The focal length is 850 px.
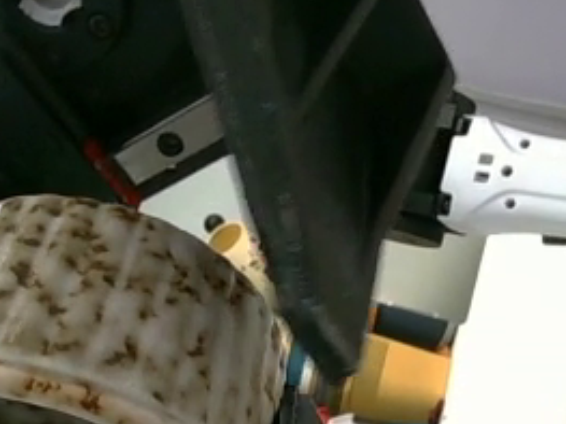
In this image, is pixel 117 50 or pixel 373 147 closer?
pixel 373 147

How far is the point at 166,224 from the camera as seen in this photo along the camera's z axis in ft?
0.43

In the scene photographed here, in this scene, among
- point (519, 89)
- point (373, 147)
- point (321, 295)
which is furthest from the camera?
point (519, 89)

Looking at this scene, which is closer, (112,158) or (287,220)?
(287,220)

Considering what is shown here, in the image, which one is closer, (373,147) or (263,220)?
(263,220)

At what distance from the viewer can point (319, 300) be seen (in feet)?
0.34

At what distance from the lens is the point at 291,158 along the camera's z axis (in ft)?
0.36

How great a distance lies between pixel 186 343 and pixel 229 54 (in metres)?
0.04

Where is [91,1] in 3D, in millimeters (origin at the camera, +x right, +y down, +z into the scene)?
(-40, -43, 181)

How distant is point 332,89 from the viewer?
13.8 cm

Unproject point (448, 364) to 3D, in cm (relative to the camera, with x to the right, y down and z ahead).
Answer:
(52.5, 48.6, 265.3)

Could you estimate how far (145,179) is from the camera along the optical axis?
0.19 m

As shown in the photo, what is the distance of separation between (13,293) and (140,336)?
0.02m

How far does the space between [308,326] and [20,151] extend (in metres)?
0.10

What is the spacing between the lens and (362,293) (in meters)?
0.12

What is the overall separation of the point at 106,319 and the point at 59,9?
0.310 feet

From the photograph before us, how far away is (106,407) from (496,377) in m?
2.19

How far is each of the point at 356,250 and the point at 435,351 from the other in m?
2.71

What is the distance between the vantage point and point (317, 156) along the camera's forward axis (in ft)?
0.40

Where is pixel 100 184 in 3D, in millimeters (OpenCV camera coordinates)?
(-40, -6, 188)

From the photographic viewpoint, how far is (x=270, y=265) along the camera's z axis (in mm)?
108

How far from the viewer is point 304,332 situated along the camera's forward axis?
0.339 ft

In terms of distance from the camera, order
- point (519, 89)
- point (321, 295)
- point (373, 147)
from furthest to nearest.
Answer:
point (519, 89) > point (373, 147) > point (321, 295)
